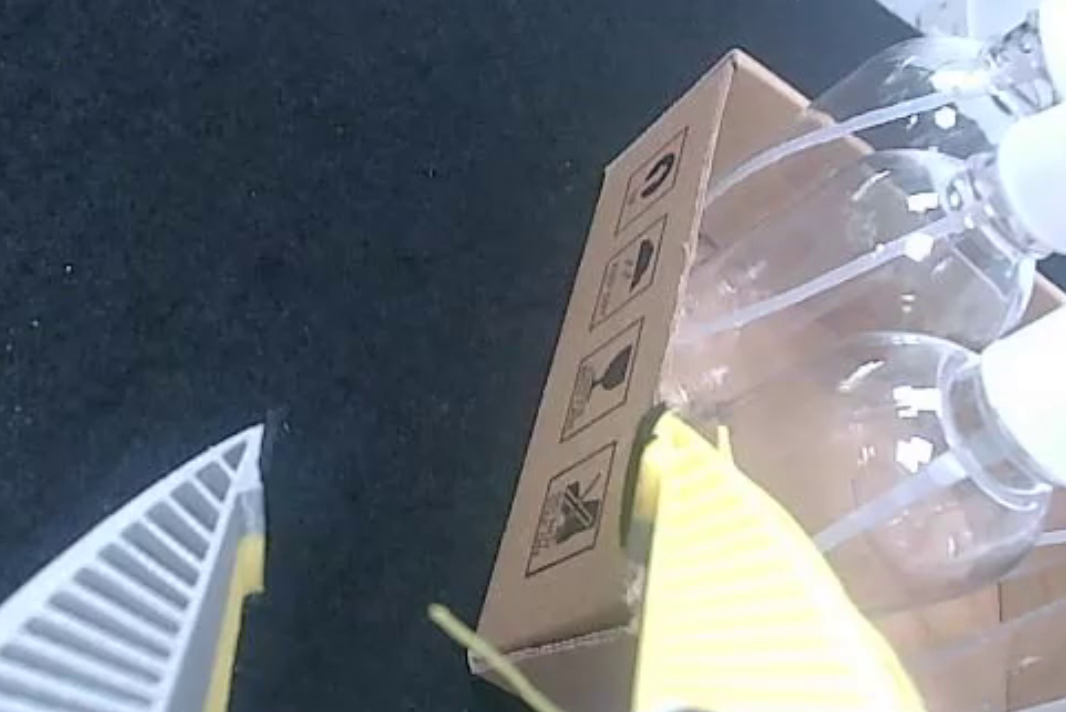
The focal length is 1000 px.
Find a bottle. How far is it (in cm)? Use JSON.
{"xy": [918, 451], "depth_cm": 15.0}
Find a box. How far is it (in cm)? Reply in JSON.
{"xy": [559, 591], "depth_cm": 18.2}
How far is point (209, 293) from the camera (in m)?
0.21
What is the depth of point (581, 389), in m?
0.22
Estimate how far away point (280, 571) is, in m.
0.19
